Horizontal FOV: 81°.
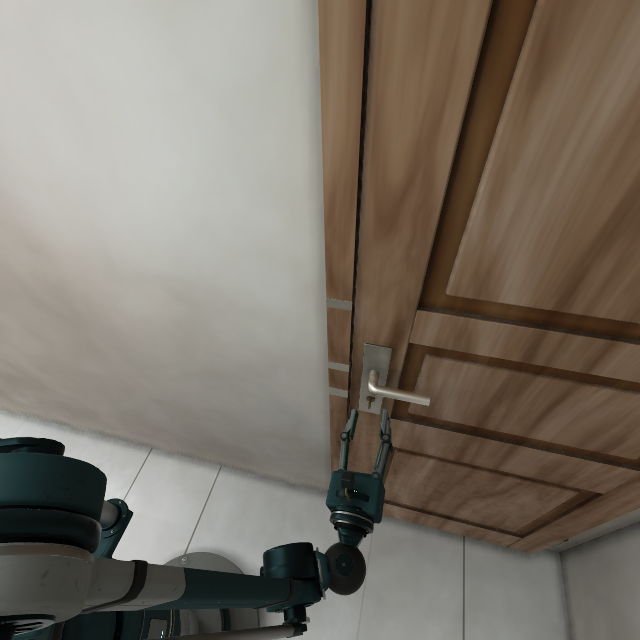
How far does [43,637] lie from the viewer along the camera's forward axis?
16.46 inches

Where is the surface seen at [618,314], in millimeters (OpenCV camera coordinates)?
(466, -9, 584)

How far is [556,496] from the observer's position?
3.724ft

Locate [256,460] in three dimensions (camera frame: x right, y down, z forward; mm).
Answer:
(-291, 643, 1709)

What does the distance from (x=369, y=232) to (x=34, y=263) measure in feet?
2.867

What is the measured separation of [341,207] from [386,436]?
520mm

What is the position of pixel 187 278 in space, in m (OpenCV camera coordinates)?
(-0.296, -0.093, 0.834)

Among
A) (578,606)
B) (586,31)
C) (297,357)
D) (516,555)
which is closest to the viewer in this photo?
(586,31)

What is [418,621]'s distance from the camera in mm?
1494

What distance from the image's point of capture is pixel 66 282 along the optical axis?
97.0 centimetres

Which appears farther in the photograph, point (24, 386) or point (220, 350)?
point (24, 386)

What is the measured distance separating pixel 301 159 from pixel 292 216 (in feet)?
0.343

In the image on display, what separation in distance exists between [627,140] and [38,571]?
25.95 inches

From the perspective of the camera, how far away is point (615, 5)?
1.101 ft

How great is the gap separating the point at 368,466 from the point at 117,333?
36.69 inches

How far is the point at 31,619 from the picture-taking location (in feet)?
0.819

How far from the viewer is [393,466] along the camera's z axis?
1.274m

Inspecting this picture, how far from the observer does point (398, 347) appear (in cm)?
77.3

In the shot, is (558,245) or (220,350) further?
(220,350)

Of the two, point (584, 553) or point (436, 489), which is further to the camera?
point (584, 553)

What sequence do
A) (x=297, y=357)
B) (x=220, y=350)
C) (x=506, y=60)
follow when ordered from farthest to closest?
(x=220, y=350)
(x=297, y=357)
(x=506, y=60)

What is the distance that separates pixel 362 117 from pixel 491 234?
24.3 centimetres

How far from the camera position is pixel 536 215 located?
498 mm
